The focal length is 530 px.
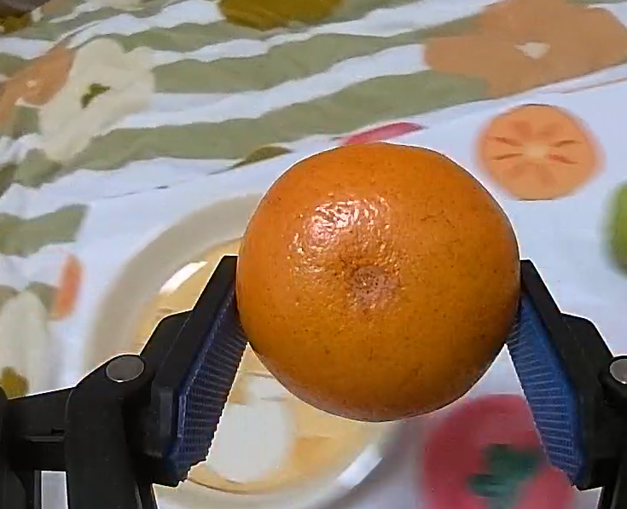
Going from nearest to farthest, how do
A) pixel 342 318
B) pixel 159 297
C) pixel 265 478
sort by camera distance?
1. pixel 342 318
2. pixel 265 478
3. pixel 159 297

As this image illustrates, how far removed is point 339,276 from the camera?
90mm

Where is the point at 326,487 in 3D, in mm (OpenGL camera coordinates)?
(3, -104, -216)

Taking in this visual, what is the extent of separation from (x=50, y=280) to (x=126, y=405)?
26.45 inches

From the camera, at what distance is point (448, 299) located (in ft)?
0.294

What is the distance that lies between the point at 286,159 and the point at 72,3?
107.9cm

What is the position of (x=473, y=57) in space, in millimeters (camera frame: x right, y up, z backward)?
(209, 254, -627)

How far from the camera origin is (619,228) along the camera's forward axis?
0.776ft

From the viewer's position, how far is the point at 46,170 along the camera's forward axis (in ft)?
2.555

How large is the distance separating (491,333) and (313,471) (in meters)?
0.180

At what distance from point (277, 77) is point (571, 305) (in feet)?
1.950

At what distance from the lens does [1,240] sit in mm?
725

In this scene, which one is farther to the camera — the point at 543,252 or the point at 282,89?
the point at 282,89

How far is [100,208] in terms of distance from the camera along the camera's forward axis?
0.422 m

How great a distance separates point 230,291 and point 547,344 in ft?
0.201

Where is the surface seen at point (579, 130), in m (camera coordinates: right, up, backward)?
(0.179, 0.079, -0.315)

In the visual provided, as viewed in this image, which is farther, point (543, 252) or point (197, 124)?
point (197, 124)

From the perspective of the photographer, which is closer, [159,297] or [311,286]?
[311,286]

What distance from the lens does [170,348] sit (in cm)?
8.9

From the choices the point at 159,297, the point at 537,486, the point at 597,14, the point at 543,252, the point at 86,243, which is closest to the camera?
the point at 537,486

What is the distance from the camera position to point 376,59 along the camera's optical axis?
679mm

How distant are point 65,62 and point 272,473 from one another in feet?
2.974

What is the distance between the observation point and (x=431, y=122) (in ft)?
1.228
